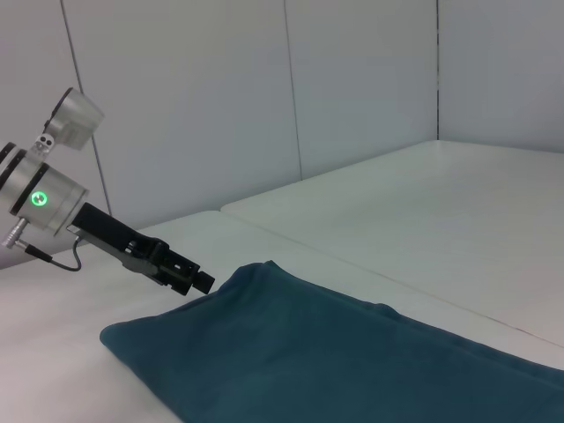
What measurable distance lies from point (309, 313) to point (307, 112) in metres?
0.59

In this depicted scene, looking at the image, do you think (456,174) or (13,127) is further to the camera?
(456,174)

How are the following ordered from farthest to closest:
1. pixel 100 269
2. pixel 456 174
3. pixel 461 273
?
pixel 456 174 → pixel 100 269 → pixel 461 273

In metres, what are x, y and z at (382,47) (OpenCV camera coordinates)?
(0.200, -0.353, 1.133)

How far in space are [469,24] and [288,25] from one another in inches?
15.95

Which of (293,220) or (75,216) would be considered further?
(293,220)

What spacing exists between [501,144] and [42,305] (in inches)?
37.31

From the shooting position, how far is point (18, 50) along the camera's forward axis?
76.2 centimetres

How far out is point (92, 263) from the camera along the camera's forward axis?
0.77 metres

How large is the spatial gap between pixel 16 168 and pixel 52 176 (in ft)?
0.10

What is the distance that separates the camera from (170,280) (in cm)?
57.0

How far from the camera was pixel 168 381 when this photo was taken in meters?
0.48

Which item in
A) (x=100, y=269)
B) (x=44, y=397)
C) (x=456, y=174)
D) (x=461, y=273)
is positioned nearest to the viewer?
(x=44, y=397)

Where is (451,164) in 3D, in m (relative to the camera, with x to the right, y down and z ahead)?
(0.330, -0.100, 1.076)

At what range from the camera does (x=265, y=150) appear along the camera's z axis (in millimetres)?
1039

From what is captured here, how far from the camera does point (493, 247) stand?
0.69 meters

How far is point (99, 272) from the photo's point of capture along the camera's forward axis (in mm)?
735

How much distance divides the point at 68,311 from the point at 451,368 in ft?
1.43

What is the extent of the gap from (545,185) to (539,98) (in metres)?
0.25

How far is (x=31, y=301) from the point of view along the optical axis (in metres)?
0.67

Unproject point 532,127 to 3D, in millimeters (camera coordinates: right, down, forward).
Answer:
(497, -177, 1094)

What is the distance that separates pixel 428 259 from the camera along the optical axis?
670mm

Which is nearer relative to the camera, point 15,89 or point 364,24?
point 15,89
